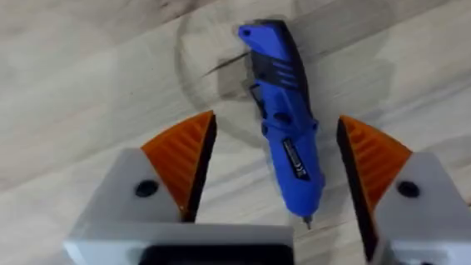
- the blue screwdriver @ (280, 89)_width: 2.0 inches
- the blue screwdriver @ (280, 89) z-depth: 10.9 inches
